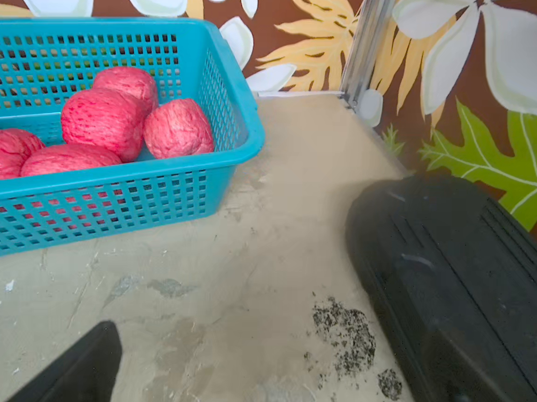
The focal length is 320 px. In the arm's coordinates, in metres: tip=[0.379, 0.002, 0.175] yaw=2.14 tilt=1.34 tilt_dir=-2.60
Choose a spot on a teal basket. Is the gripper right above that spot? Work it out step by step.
Teal basket: at (3, 70)
Going straight down, the gripper lands: below the picture
Offset right in the picture ≈ -0.305 m
Offset up in the picture ≈ 0.299 m
Picture right, in the arm's axes = (cos(yaw), sin(yaw)) = (cos(2.14), sin(2.14)) = (-0.539, 0.842)
Picture up, in the arm's axes = (-sin(yaw), cos(yaw)) = (-0.842, -0.539)
Move = offset right × picture right + offset up × picture up = -0.305 × (-0.539, 0.842) + 0.299 × (-0.842, -0.539) = (-0.087, -0.418) m
Goal = tip + move = (0.379, 0.002) + (-0.087, -0.418) = (0.292, -0.416) m
Distance to move = √((-0.087)² + (-0.418)²) = 0.427 m
Lined up (within 0.02 m)? 0.427 ≥ 0.02, so no
